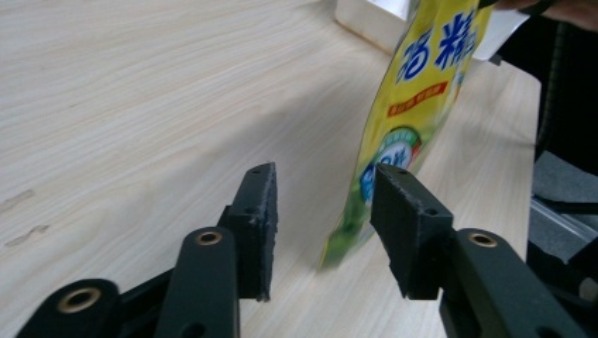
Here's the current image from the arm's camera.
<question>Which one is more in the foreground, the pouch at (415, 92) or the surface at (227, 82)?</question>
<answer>The pouch at (415, 92)</answer>
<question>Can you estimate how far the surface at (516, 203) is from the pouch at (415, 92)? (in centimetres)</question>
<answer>About 21.6 cm</answer>
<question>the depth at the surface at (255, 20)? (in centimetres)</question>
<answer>About 39.9 cm</answer>
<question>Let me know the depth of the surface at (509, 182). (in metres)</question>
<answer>About 0.310 m</answer>
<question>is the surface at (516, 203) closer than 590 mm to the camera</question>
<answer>Yes</answer>
